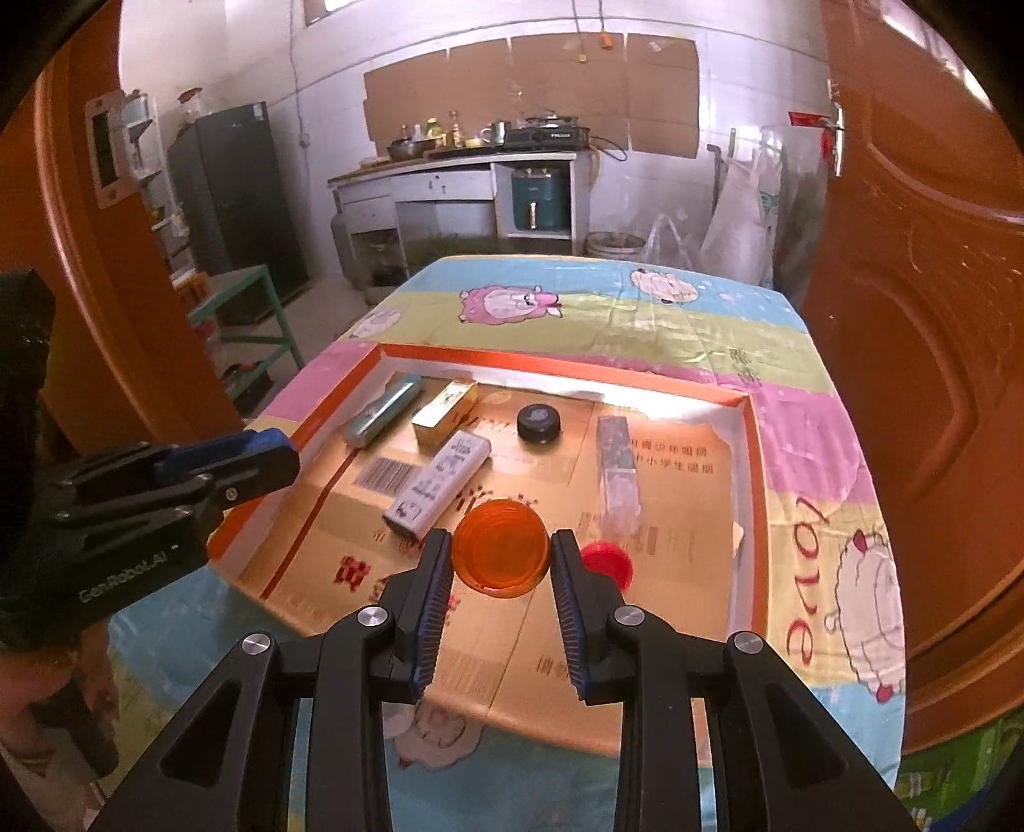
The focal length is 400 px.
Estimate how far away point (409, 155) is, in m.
1.410
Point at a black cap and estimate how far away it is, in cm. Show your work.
Position in the image: (538, 423)
Endpoints: (516, 423), (560, 423)
Span in pixels = 560 - 516 = 44 px
Physical span ≈ 2.9 cm
Distance from the camera = focal length · physical span / span in pixels = 400 · 2.9 / 44 = 26.4 cm
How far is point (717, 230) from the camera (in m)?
1.128
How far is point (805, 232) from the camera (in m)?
0.969
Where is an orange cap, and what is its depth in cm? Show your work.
Position in the image: (499, 544)
Endpoints: (500, 499), (500, 597)
Span in pixels = 597 - 499 = 98 px
Physical span ≈ 3.0 cm
Distance from the camera = focal length · physical span / span in pixels = 400 · 3.0 / 98 = 12.2 cm
